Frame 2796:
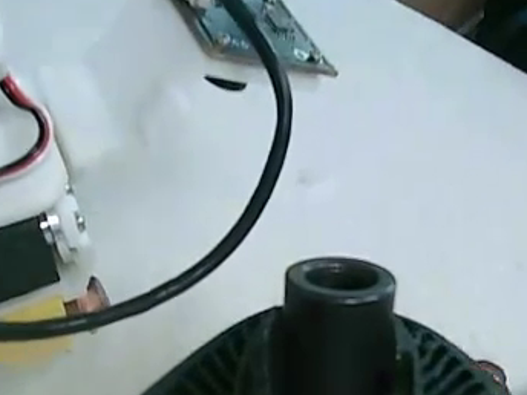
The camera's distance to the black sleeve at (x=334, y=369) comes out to 12 centimeters.
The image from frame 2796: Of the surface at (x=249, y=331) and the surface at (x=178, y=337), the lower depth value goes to the surface at (x=249, y=331).
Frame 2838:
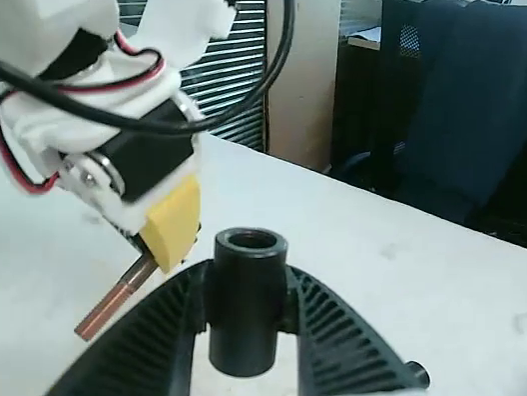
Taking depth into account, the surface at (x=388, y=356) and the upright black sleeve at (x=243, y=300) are 4 centimeters apart.
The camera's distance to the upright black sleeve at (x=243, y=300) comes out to 12 centimeters.
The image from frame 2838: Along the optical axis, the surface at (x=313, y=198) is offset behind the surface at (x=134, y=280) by 31 centimeters.
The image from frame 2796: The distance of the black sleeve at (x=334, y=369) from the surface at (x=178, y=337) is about 17 centimeters.
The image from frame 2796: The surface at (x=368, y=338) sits 12 centimeters from the camera.
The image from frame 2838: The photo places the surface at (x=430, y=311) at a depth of 35 centimeters.
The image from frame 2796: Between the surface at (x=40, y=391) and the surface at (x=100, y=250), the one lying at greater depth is the surface at (x=100, y=250).
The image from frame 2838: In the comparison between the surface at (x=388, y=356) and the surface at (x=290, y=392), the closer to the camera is the surface at (x=388, y=356).
